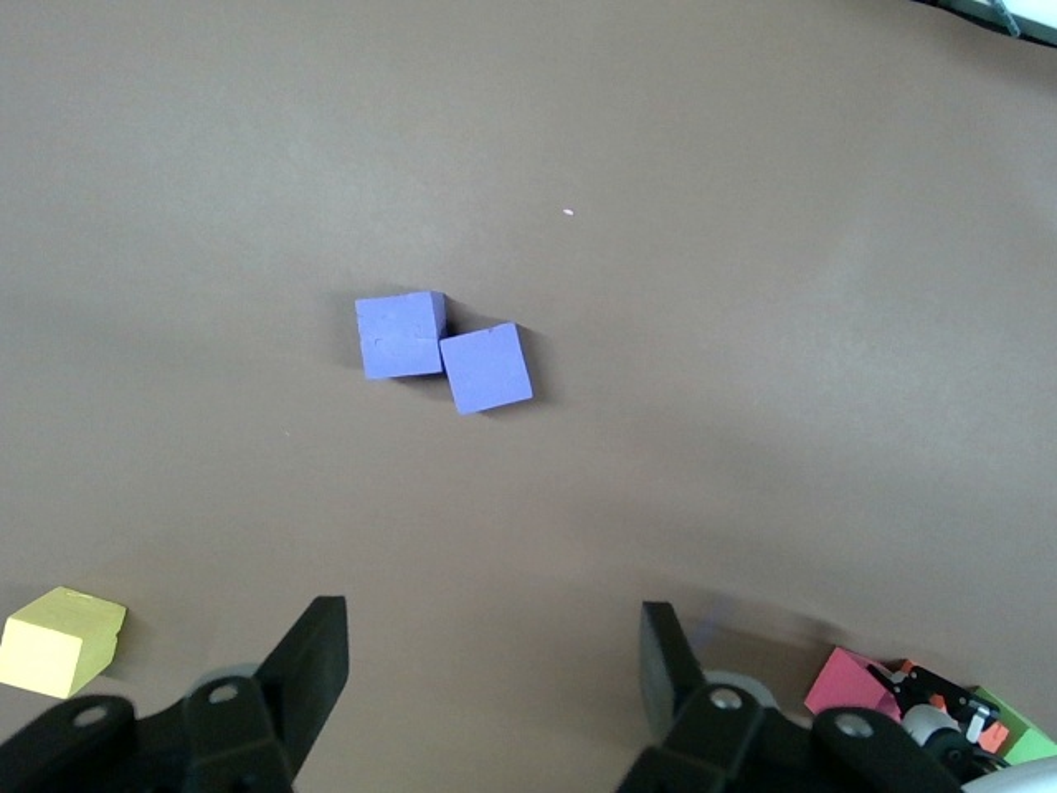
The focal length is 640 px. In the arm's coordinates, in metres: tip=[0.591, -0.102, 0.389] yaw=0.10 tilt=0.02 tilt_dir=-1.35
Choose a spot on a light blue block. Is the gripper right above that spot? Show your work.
Light blue block: at (486, 367)
Going straight down, the gripper lands at: (521, 427)
Offset right in the image ≈ -0.025 m
Offset up in the image ≈ 0.056 m
Image right, in the arm's axes = (cos(yaw), sin(yaw)) = (cos(0.10), sin(0.10)) = (0.995, 0.100)
Image up, in the arm's axes = (-sin(yaw), cos(yaw)) = (-0.100, 0.995)
Move = offset right * image right + offset up * image up = -0.025 * (0.995, 0.100) + 0.056 * (-0.100, 0.995) = (-0.030, 0.053) m
Target = tip + move = (0.591, -0.102) + (-0.030, 0.053) = (0.561, -0.049) m
Length of the move = sqrt((-0.030)^2 + 0.053^2) = 0.061 m
Lined up (within 0.02 m)? 0.061 >= 0.02, so no
